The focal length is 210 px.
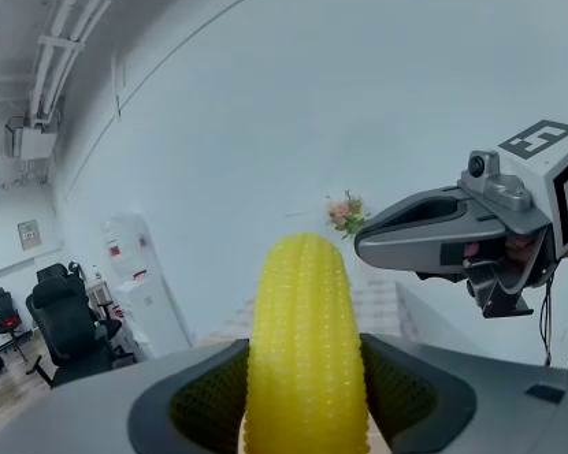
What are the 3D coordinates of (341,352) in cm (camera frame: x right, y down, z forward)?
(2.3, 5.1, 7.4)

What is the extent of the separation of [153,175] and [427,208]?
4.655 ft

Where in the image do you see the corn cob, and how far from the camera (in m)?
[305,401], 0.062 m

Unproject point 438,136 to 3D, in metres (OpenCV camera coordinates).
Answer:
(0.492, -0.303, 0.545)

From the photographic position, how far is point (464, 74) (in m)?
0.46

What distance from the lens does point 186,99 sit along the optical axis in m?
0.93

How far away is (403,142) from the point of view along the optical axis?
1.967 feet

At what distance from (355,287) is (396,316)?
0.23 meters

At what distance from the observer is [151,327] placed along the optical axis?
54.17 inches

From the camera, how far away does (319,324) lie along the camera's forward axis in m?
0.08

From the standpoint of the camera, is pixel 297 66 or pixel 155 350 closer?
pixel 297 66

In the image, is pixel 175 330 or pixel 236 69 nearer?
pixel 236 69

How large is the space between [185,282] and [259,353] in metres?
1.44

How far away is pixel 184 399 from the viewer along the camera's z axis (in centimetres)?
4.4

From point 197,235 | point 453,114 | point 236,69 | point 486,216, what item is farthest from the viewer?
point 197,235

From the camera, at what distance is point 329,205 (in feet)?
2.49

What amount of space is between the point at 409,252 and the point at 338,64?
778 mm

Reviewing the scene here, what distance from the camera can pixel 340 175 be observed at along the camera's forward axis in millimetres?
717
